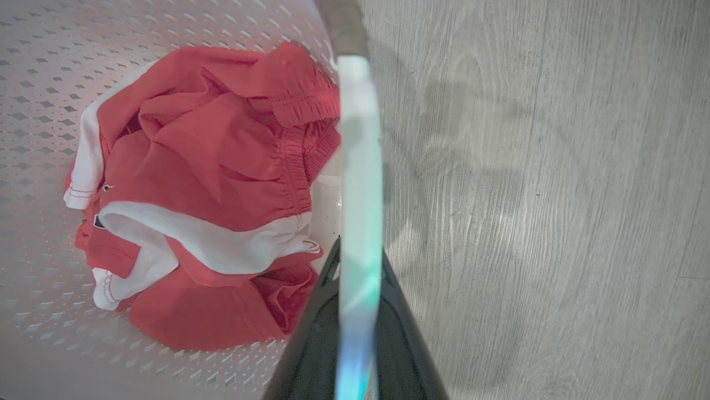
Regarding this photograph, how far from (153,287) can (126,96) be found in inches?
5.11

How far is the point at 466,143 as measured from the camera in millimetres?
296

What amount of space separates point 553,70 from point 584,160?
0.099 metres

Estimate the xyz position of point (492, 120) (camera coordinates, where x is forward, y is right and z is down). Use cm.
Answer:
(28.9, 14.9, -8.3)

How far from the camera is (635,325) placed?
11.57 inches

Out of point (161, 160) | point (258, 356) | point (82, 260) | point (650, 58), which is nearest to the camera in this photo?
point (161, 160)

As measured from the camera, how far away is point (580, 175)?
28.2 centimetres

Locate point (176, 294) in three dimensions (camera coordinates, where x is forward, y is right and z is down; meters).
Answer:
(0.181, -0.118, 0.064)

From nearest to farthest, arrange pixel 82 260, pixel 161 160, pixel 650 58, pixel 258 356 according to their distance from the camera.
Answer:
pixel 161 160, pixel 258 356, pixel 82 260, pixel 650 58

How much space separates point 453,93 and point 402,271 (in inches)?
8.23

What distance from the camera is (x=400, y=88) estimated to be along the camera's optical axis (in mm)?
300

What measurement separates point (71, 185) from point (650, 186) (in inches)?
20.77

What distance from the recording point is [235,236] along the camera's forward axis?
6.38 inches

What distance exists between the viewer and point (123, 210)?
13.5 cm

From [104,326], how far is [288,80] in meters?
0.209

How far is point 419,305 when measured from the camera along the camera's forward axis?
32.8 cm

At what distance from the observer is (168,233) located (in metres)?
0.140

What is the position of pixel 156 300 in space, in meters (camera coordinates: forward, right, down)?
(0.183, -0.134, 0.069)

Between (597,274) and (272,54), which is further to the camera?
(597,274)

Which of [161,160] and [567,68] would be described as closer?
[161,160]

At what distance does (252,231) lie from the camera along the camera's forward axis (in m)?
0.171

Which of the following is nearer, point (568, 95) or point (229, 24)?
point (229, 24)

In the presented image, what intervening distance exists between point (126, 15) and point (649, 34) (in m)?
0.455
